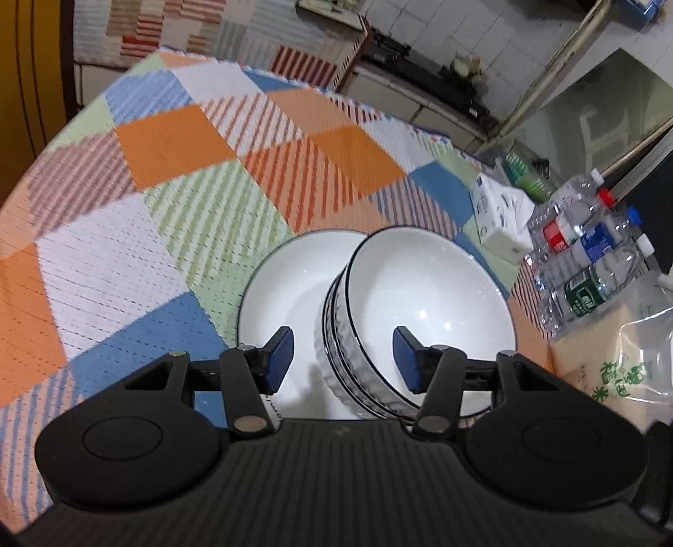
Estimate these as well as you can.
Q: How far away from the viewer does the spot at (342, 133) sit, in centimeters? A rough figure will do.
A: 47 centimeters
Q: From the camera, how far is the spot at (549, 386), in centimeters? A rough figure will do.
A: 7 centimeters
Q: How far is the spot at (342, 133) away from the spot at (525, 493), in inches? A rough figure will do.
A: 19 inches
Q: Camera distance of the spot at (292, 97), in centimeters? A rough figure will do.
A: 47 centimeters
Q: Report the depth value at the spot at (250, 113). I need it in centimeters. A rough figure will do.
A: 40 centimeters
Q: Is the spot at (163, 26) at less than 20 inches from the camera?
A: no
